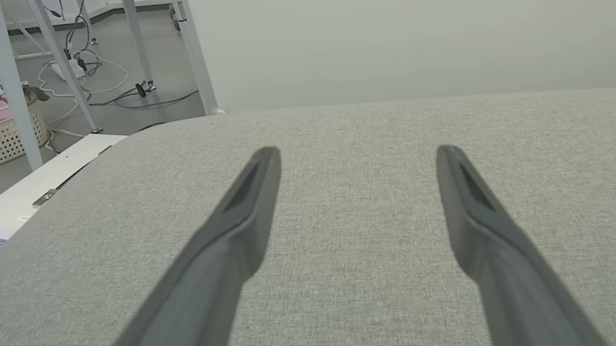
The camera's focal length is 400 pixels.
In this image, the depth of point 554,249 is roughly 24.8 centimetres.
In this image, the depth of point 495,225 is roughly 7.5 centimetres.
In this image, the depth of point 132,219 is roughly 35.9 centimetres.
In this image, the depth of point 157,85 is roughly 170.3 centimetres.
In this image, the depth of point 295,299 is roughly 25.9 centimetres.
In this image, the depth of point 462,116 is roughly 40.3 centimetres.
